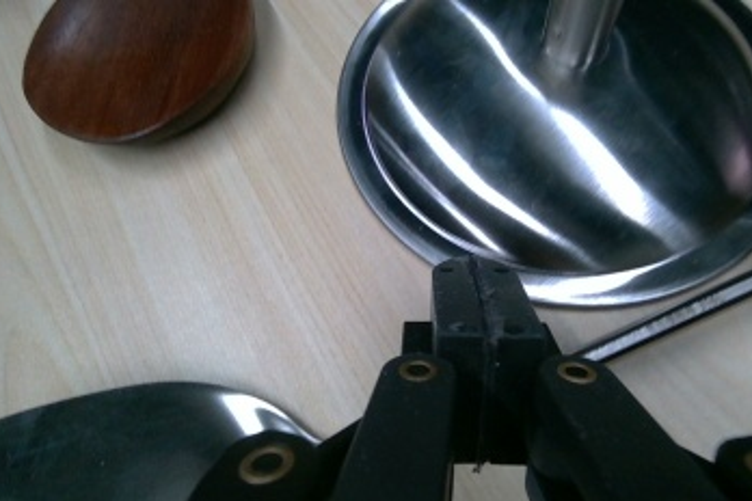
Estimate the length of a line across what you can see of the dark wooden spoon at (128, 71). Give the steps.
Real size ≈ 7.4 cm
Edges: (24, 71), (243, 71)
Apparent size = 243 − 24 = 219 px
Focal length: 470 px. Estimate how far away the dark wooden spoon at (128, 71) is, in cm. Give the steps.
Depth = focal length × real size / apparent size = 470 × 7.4 / 219 = 15.9 cm
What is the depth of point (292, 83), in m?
0.16
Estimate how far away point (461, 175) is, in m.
0.14
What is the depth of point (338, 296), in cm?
13.5
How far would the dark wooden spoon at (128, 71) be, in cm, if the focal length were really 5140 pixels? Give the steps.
Depth = focal length × real size / apparent size = 5140 × 7.4 / 219 = 173.7 cm
